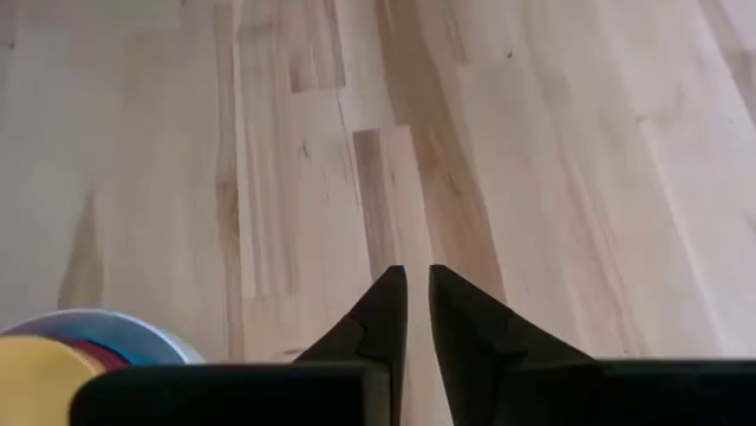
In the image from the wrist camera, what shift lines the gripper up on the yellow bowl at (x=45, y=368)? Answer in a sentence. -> Before approaching the yellow bowl, the arm must first move 171 mm left and 76 mm down.
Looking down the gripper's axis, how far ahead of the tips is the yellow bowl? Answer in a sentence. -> Ignoring sideways offset, the yellow bowl is ahead of the fingertips along the gripper's pointing direction by 47 mm.
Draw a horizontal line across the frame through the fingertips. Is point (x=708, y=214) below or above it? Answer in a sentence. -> In the frame, point (x=708, y=214) is above the fingertips.
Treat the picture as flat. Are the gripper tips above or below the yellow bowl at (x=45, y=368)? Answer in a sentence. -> In the picture, the gripper tips are above the yellow bowl at (x=45, y=368).
